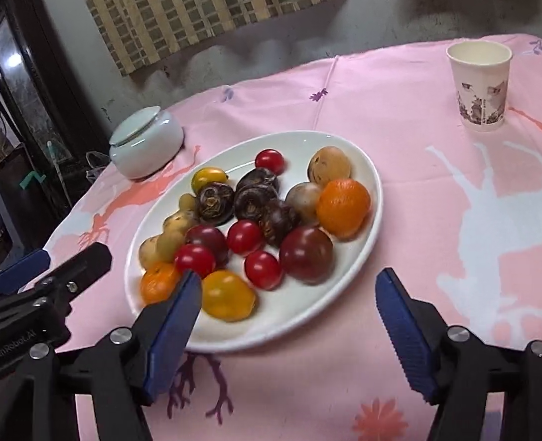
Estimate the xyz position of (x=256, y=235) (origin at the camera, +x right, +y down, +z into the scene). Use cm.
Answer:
(-1.2, 1.3, 25.6)

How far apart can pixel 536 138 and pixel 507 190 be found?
0.283 ft

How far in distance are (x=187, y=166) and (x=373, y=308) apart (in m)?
0.35

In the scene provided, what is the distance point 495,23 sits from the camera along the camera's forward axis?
622 millimetres

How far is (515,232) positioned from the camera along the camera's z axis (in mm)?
177

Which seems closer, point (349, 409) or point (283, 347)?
point (349, 409)

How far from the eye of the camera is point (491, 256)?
0.584 ft

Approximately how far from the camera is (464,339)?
69mm

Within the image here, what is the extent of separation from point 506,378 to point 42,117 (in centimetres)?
175.6

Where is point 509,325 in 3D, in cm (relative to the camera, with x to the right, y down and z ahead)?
(14.8, 7.1, 14.2)

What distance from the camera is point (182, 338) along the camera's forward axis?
0.10 metres

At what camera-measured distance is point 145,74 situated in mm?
1138

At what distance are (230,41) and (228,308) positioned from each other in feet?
3.37

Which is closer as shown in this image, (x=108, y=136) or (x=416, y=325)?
(x=416, y=325)

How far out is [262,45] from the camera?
94.3cm

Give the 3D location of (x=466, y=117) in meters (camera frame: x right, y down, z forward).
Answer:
(0.208, -0.107, 0.265)

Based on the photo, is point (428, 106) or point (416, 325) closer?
point (416, 325)

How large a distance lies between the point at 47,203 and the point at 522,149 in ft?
6.81

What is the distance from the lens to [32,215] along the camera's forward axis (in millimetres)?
1479

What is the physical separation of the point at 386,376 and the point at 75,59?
1.67 meters

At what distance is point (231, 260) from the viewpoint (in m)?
0.28

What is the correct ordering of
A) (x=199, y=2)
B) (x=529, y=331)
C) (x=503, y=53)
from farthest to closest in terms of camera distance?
(x=199, y=2), (x=503, y=53), (x=529, y=331)

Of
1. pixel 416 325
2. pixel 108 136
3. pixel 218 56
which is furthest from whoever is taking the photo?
pixel 108 136
